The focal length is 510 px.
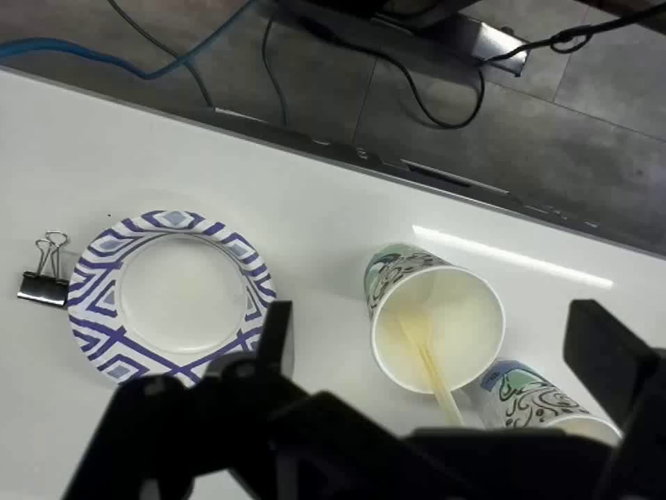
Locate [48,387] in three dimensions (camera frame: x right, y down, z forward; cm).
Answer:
(-23.8, 11.4, 42.6)

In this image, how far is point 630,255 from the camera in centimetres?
44.4

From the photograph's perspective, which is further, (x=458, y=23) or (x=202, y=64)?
(x=202, y=64)

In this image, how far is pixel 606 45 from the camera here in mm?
1219

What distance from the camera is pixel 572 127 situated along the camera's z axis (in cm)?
126.6

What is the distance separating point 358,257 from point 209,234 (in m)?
0.12

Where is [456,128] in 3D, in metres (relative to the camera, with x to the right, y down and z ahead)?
(0.301, -0.296, 1.236)

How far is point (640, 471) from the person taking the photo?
0.244ft

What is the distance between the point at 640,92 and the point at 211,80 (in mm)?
1041

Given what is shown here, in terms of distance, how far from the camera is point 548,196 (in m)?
1.31

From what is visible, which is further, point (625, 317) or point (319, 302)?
point (625, 317)

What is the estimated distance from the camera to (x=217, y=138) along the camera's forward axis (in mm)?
385

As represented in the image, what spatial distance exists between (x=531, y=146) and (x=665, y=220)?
1.473 ft

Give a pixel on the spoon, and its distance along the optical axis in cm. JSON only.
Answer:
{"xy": [433, 368], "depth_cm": 34.6}

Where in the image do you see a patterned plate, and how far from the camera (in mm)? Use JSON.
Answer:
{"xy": [182, 294], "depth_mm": 412}

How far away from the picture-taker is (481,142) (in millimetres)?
1252

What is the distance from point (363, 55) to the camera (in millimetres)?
1168

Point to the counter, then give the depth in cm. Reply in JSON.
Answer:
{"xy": [320, 207], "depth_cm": 40.6}

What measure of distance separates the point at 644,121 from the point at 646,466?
57.44 inches

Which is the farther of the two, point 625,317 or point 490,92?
point 490,92
